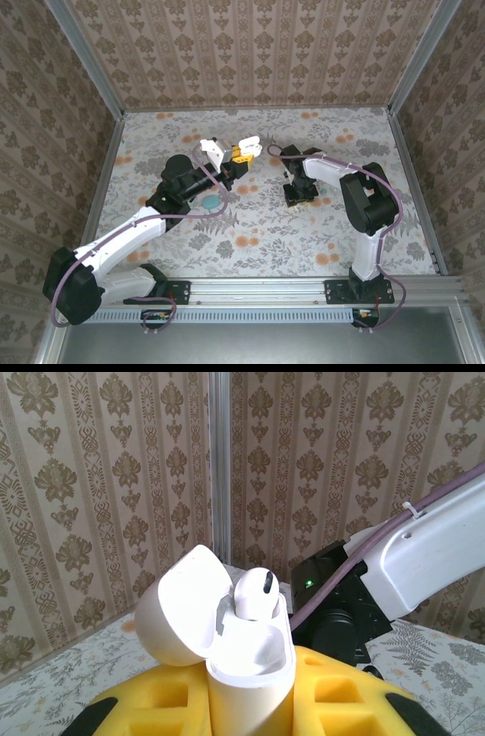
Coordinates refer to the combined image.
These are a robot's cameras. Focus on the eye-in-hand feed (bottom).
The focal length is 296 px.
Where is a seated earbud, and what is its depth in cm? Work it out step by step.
Pixel: (255, 593)
Edge pixels: (234, 592), (279, 595)
Span in the image = √((279 - 234)² + (595 - 592)²) = 45 px
True span ≈ 1.5 cm
Distance from the camera = focal length × true span / span in the image = 296 × 1.5 / 45 = 9.9 cm
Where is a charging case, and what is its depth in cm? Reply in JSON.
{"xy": [249, 702], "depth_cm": 6.1}
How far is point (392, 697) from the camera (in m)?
0.06
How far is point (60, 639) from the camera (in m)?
0.57
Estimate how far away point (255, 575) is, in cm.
9.9
